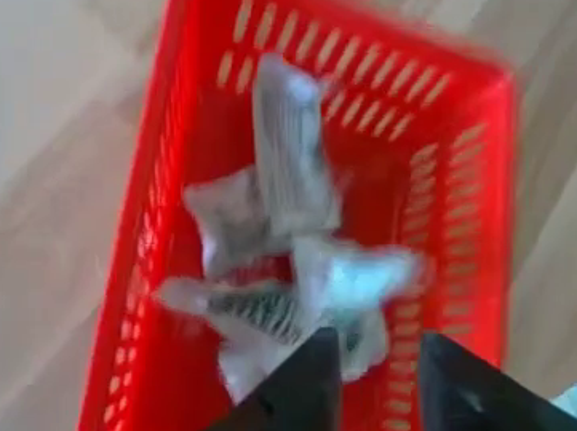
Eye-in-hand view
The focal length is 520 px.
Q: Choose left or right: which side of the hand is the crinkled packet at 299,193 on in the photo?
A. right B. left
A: B. left
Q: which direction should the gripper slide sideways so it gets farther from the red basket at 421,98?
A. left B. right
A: A. left
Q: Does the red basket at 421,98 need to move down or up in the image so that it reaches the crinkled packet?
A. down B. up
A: A. down
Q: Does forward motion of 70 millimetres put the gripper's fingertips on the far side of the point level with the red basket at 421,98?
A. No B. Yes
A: A. No
